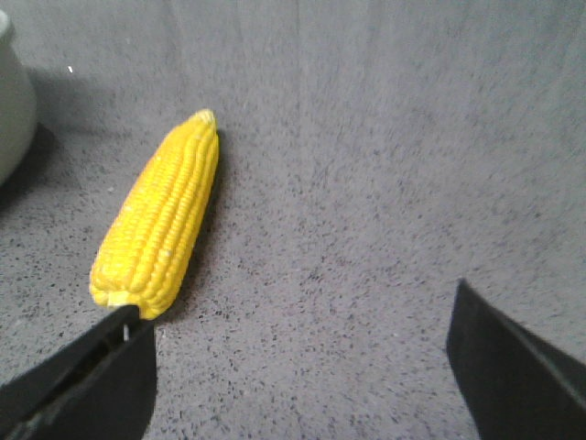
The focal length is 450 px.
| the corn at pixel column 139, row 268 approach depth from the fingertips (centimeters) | 12.2 |
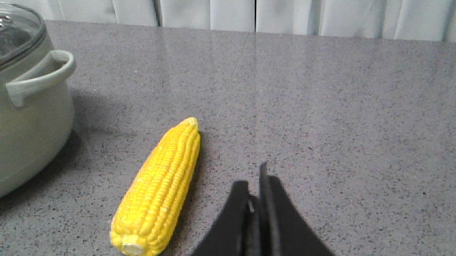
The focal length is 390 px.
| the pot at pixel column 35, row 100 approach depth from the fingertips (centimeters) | 24.5 |
